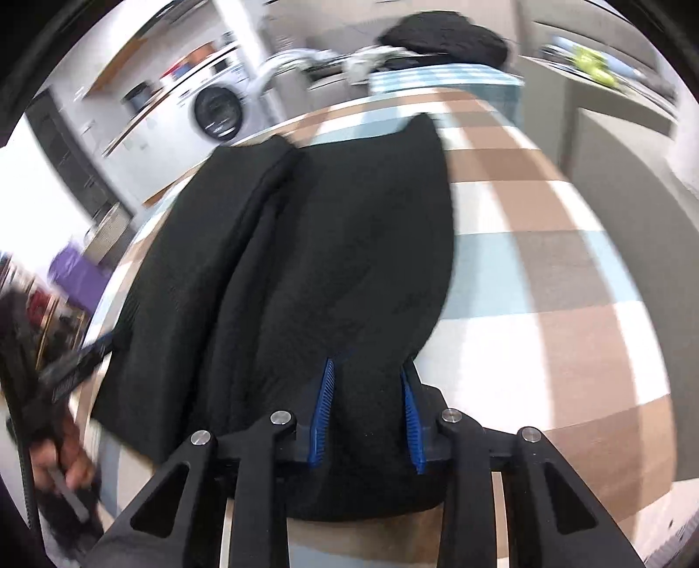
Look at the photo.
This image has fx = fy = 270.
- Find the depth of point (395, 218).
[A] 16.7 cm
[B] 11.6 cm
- A
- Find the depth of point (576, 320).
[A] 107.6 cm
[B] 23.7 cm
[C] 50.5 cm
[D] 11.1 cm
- D
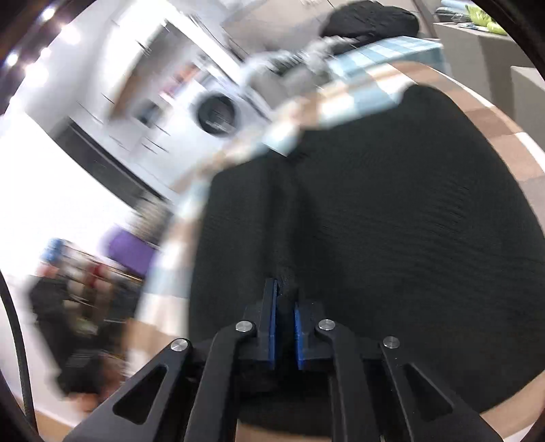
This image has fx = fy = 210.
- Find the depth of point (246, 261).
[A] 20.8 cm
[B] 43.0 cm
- A
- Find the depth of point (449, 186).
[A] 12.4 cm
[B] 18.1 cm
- A
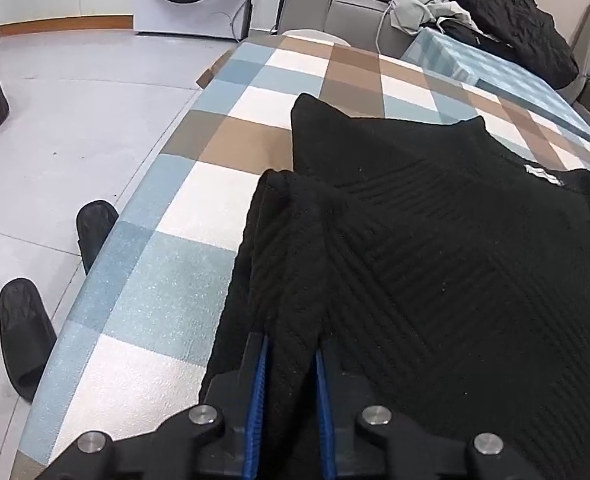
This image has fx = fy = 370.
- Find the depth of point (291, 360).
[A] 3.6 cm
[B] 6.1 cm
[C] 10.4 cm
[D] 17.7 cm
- C
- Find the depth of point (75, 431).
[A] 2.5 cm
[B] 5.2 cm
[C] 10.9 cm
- C
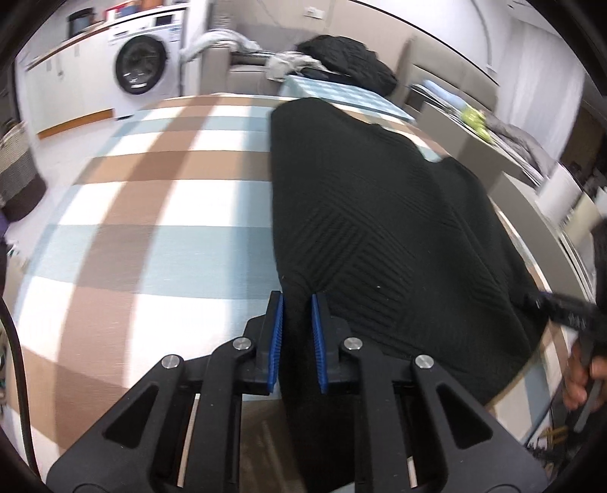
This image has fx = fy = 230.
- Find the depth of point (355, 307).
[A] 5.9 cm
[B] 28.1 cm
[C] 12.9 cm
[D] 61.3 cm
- C
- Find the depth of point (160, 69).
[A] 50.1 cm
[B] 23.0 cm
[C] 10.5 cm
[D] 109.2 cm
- D
